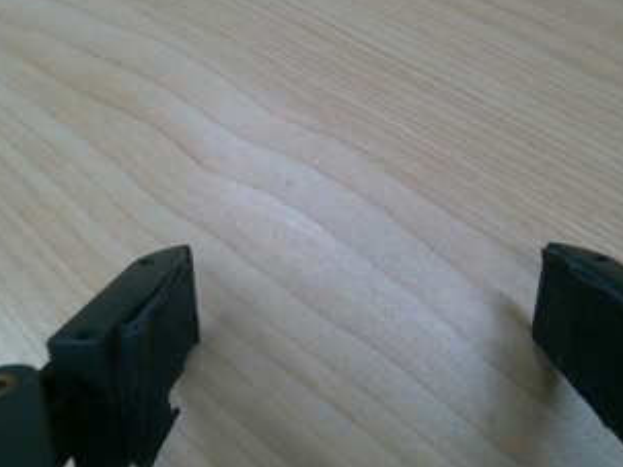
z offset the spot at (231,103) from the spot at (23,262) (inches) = 1.0
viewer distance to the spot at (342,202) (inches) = 4.8
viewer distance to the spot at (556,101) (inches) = 5.4
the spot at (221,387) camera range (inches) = 3.8
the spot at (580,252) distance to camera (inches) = 3.1
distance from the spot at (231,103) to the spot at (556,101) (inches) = 4.0
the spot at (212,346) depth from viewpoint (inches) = 4.0
